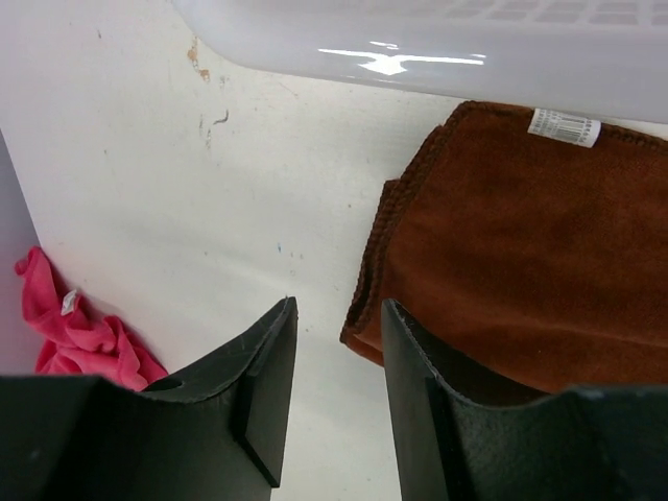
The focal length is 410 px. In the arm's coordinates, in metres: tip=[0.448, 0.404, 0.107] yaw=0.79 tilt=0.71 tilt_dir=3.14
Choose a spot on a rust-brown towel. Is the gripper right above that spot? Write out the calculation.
Rust-brown towel: pixel (520, 242)
Where the gripper would land: (418, 242)
Gap right in the image ~ 0.047 m
Gap up in the image ~ 0.008 m
Image right, in the arm's axes = (cos(yaw), sin(yaw)) = (cos(0.79), sin(0.79)) = (0.704, 0.710)
Image up, in the arm's axes = (-sin(yaw), cos(yaw)) = (-0.710, 0.704)
Move = gap right * image right + gap up * image up = 0.047 * (0.704, 0.710) + 0.008 * (-0.710, 0.704) = (0.027, 0.039) m
Target = tip + move = (0.448, 0.404) + (0.027, 0.039) = (0.475, 0.443) m
Distance to move = sqrt(0.027**2 + 0.039**2) = 0.047 m
Lined up (within 0.02 m)? 0.047 >= 0.02, so no
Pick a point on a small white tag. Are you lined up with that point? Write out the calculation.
Small white tag: pixel (550, 124)
Where the gripper would land: (418, 242)
Gap right in the image ~ 0.052 m
Gap up in the image ~ 0.060 m
Image right, in the arm's axes = (cos(yaw), sin(yaw)) = (cos(0.79), sin(0.79)) = (0.704, 0.710)
Image up, in the arm's axes = (-sin(yaw), cos(yaw)) = (-0.710, 0.704)
Move = gap right * image right + gap up * image up = 0.052 * (0.704, 0.710) + 0.060 * (-0.710, 0.704) = (-0.006, 0.079) m
Target = tip + move = (0.448, 0.404) + (-0.006, 0.079) = (0.442, 0.483) m
Distance to move = sqrt((-0.006)**2 + 0.079**2) = 0.079 m
Lined up (within 0.02 m)? 0.079 >= 0.02, so no
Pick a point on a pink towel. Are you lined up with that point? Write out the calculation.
Pink towel: pixel (81, 344)
Where the gripper would land: (418, 242)
Gap right in the image ~ -0.371 m
Gap up in the image ~ -0.185 m
Image right, in the arm's axes = (cos(yaw), sin(yaw)) = (cos(0.79), sin(0.79)) = (0.704, 0.710)
Image up, in the arm's axes = (-sin(yaw), cos(yaw)) = (-0.710, 0.704)
Move = gap right * image right + gap up * image up = -0.371 * (0.704, 0.710) + (-0.185) * (-0.710, 0.704) = (-0.130, -0.394) m
Target = tip + move = (0.448, 0.404) + (-0.130, -0.394) = (0.318, 0.010) m
Distance to move = sqrt((-0.130)**2 + (-0.394)**2) = 0.415 m
Lined up (within 0.02 m)? 0.415 >= 0.02, so no
